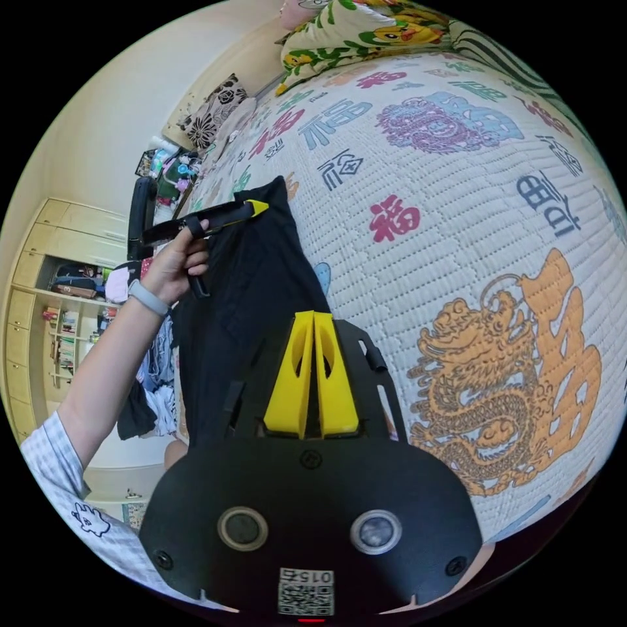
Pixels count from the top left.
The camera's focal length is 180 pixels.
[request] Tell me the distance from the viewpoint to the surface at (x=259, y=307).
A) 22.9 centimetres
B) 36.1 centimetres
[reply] A) 22.9 centimetres
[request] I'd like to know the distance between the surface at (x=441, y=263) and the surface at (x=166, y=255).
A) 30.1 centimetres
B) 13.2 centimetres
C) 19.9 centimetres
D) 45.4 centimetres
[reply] A) 30.1 centimetres
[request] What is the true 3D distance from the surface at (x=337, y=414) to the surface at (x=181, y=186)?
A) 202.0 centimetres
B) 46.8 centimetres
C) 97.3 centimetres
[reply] A) 202.0 centimetres
